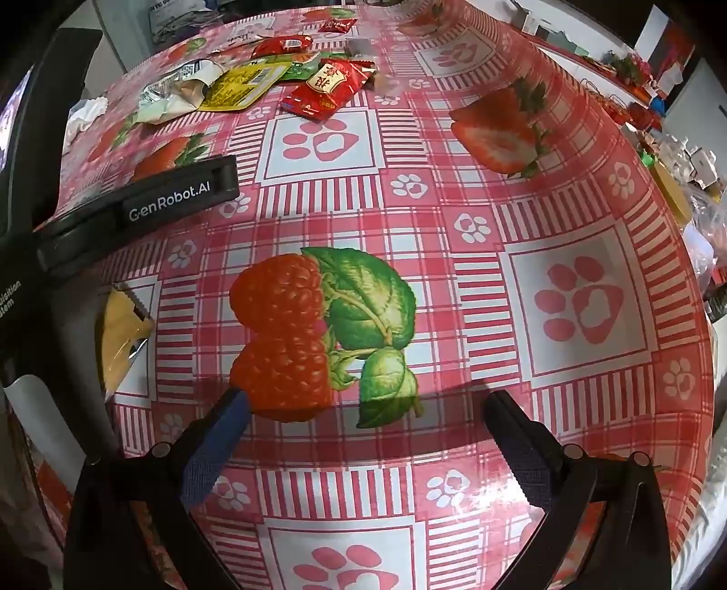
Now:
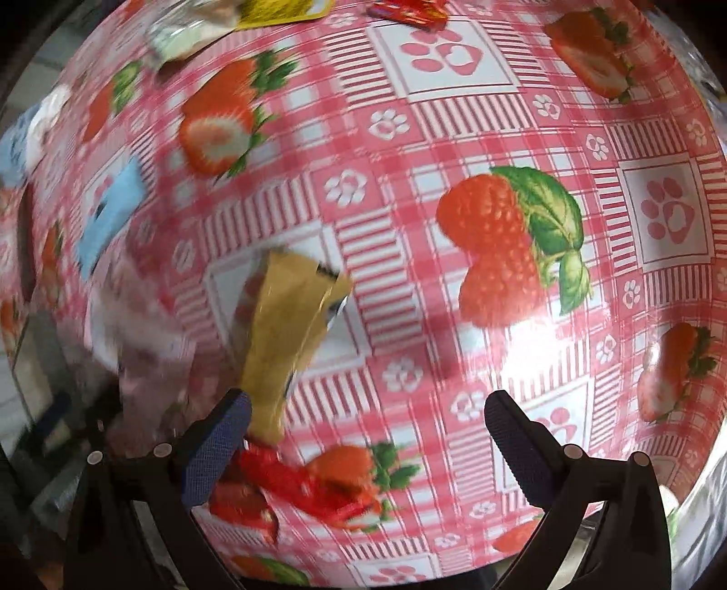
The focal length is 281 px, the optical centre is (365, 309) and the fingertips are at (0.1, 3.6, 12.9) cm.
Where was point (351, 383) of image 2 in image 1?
[139, 419]
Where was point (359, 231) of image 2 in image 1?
[175, 290]
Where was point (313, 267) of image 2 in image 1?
[131, 307]
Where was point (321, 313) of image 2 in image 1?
[125, 349]
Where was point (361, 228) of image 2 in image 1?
[177, 288]
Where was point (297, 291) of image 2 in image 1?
[118, 323]
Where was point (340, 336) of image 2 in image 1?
[140, 374]
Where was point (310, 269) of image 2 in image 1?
[129, 308]
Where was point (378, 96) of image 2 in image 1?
[241, 180]
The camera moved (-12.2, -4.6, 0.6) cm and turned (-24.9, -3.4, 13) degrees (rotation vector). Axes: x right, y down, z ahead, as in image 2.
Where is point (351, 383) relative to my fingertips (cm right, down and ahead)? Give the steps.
Match in image 1: (139, 419)
Lens distortion: too large to triangulate
Depth ≈ 16.7 cm
Right of the camera = (x - centre x) * depth / focal length = (351 - 365) * 16.7 / 281 = -0.8 cm
Down from the camera = (y - centre y) * depth / focal length = (383 - 309) * 16.7 / 281 = 4.4 cm
Offset = (right, down, depth) - fingertips = (-0.8, 4.4, 16.7) - (0.1, 3.6, 12.9) = (-0.9, 0.8, 3.8) cm
Between the fingers? no
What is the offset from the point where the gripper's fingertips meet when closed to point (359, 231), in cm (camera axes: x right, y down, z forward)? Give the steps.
Match in image 1: (175, 290)
Lens distortion: too large to triangulate
Depth ≈ 15.1 cm
Right of the camera = (x - centre x) * depth / focal length = (359 - 365) * 15.1 / 281 = -0.3 cm
Down from the camera = (y - centre y) * depth / focal length = (231 - 309) * 15.1 / 281 = -4.2 cm
Offset = (right, down, depth) - fingertips = (-0.3, -4.2, 15.1) - (0.1, 3.6, 12.9) = (-0.4, -7.8, 2.2) cm
Between the fingers? no
